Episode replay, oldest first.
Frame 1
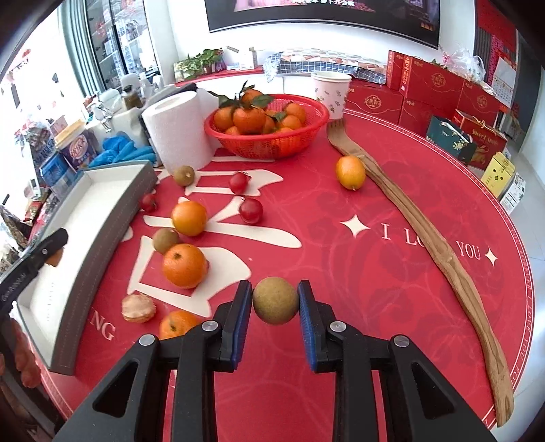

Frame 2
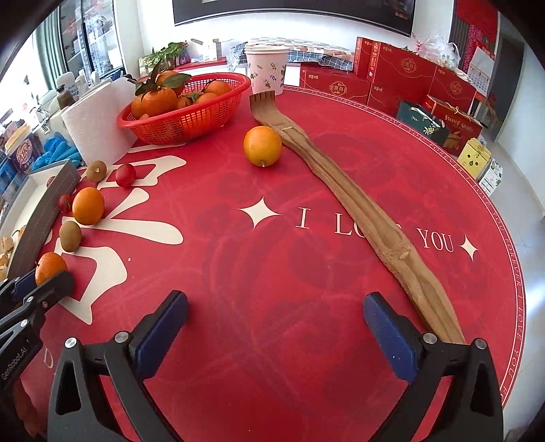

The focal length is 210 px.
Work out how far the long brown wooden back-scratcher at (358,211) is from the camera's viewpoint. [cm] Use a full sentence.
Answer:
In this image, the depth of the long brown wooden back-scratcher at (358,211) is roughly 14.1 cm.
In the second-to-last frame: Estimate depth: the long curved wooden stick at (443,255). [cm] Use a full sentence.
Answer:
The z-distance from the camera to the long curved wooden stick at (443,255) is 15.3 cm.
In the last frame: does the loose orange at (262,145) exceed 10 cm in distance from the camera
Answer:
yep
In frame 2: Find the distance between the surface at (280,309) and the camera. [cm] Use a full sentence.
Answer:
Measured from the camera, the surface at (280,309) is 11.1 cm away.
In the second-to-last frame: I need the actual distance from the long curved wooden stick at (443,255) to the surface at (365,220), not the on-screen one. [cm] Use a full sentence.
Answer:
Going straight from the long curved wooden stick at (443,255) to the surface at (365,220) covers 9.0 cm.
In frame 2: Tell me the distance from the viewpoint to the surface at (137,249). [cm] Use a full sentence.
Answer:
Looking through the camera, the surface at (137,249) is about 13.2 cm away.
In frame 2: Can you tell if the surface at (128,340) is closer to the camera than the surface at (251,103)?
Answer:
yep
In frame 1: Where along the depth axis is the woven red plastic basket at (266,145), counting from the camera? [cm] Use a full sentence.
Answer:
In camera coordinates, the woven red plastic basket at (266,145) has a depth of 22.4 cm.
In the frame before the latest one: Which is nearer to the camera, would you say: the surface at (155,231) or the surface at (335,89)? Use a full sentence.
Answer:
Comparing how far the surface at (155,231) and the surface at (335,89) are from the camera, the nearer is the surface at (155,231).
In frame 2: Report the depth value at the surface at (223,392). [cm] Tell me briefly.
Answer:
The depth at the surface at (223,392) is 8.4 cm.
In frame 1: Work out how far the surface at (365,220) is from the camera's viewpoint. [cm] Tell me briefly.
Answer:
The surface at (365,220) is at a depth of 19.5 cm.
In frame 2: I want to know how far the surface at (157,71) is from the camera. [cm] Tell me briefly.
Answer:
The surface at (157,71) sits 16.8 cm from the camera.
